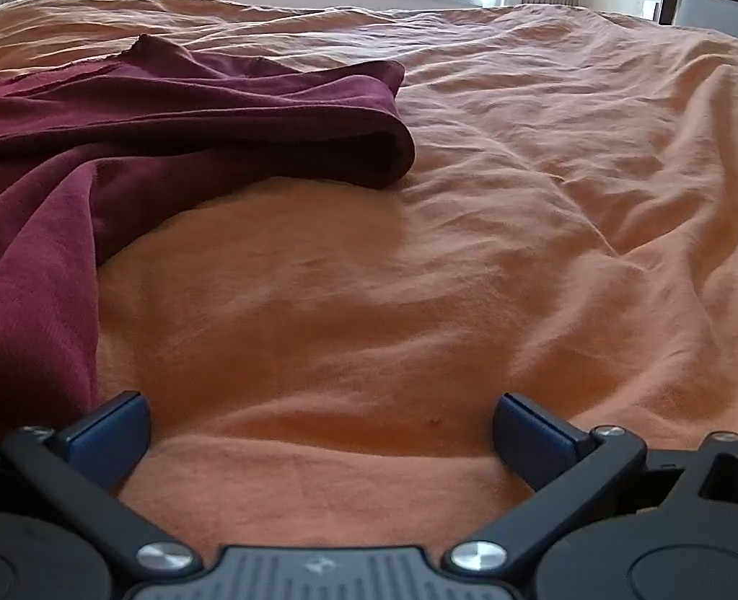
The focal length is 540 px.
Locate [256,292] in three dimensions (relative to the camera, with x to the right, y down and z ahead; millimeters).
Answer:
(-36, -2, 172)

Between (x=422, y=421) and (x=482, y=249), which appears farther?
(x=482, y=249)

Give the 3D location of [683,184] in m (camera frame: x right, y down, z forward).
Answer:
(0.186, -0.065, 0.271)

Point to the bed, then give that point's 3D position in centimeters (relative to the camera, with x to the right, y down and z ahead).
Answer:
(534, 205), at (7.6, -4.2, 23.5)

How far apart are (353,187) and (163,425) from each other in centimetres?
14.6

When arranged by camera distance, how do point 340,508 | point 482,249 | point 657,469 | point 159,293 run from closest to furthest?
point 657,469
point 340,508
point 159,293
point 482,249

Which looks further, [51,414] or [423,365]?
[423,365]

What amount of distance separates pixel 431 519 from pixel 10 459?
0.081 m

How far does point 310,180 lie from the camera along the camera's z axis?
0.244m

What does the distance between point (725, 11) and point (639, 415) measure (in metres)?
1.684

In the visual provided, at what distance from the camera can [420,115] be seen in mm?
344

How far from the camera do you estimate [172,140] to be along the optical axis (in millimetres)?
225

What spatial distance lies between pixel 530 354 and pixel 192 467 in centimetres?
10.3

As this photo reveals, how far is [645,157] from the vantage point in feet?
1.012

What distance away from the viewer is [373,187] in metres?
0.245

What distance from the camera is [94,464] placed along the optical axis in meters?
0.093

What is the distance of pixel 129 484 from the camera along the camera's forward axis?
10.8 centimetres

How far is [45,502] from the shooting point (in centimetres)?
6.3
